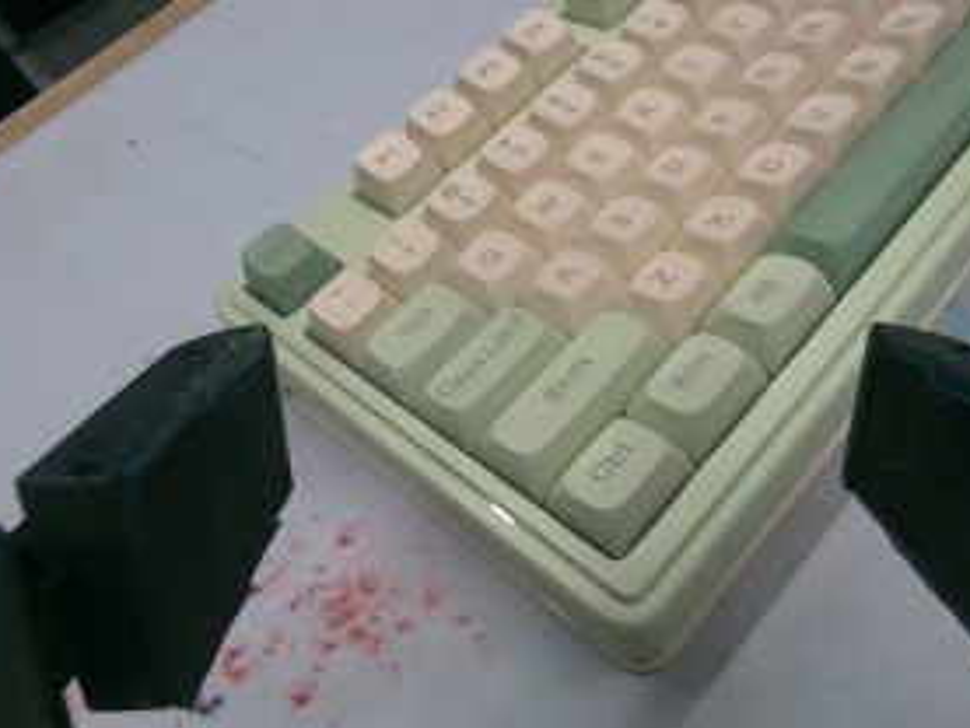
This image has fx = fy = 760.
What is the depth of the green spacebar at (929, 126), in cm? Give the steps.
Actual size ≈ 1.7 cm
Edges: (899, 102), (961, 153)
Size in pixels = sqrt((961 - 899)^2 + (153 - 102)^2) = 80 px
Depth = focal length * actual size / size in pixels = 760 * 1.7 / 80 = 16.1 cm
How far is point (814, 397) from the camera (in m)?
0.142
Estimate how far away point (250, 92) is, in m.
0.322
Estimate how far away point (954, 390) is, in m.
0.084
